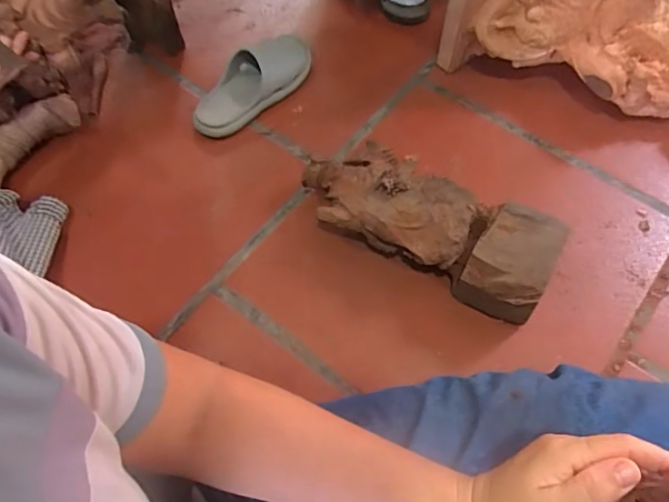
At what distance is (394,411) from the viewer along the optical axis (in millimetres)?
456

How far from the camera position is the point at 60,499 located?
24.0cm

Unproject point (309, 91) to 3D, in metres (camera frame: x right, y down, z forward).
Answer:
(-0.043, -0.279, 0.908)

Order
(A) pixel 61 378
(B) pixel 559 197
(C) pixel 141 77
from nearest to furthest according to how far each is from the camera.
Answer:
(A) pixel 61 378, (B) pixel 559 197, (C) pixel 141 77

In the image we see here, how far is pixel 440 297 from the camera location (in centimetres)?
71.2

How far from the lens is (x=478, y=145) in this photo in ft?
2.734

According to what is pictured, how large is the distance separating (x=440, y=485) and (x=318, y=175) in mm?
517

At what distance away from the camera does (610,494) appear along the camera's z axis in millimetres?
285

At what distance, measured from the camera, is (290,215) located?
0.805m

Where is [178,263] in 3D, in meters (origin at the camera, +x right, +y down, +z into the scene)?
(-0.233, 0.018, 0.793)

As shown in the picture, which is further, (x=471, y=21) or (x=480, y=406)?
(x=471, y=21)

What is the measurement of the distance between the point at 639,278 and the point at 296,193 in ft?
1.723

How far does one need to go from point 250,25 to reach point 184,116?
0.242m

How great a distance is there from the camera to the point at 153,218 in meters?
0.813

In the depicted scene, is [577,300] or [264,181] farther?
[264,181]

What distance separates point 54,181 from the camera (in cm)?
83.1

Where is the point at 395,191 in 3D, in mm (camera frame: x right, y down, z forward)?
(85, -82, 704)

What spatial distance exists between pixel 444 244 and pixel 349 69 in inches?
16.13

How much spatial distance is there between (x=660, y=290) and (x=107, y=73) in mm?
978

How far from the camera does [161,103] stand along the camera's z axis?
0.915 metres

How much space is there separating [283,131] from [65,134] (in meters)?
0.350

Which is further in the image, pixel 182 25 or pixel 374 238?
pixel 182 25

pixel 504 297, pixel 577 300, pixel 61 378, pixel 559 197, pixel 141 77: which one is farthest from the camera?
pixel 141 77
